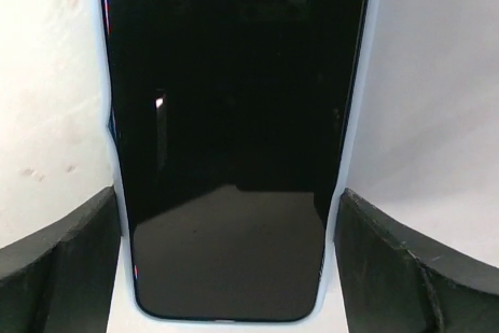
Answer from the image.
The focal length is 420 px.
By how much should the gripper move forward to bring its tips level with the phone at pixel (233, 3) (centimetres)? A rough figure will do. 2 centimeters
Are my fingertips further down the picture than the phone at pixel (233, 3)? yes
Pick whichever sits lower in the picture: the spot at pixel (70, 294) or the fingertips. the spot at pixel (70, 294)
